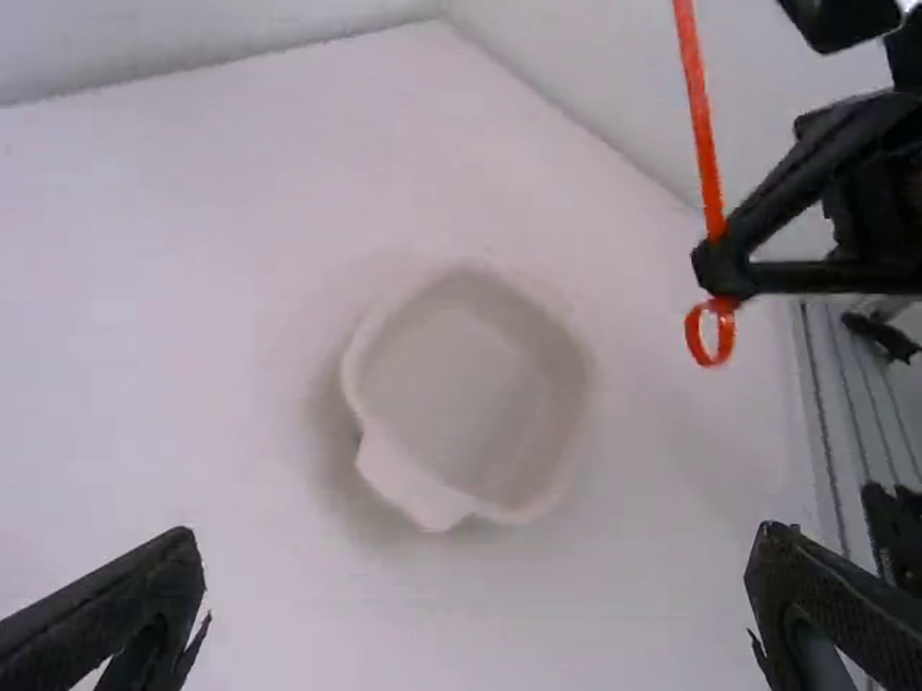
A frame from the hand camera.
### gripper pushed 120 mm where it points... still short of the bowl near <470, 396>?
yep

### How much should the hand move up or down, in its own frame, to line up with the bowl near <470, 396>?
122 mm down

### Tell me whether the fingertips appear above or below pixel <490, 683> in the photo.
above

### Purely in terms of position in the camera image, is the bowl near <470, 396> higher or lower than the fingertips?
higher

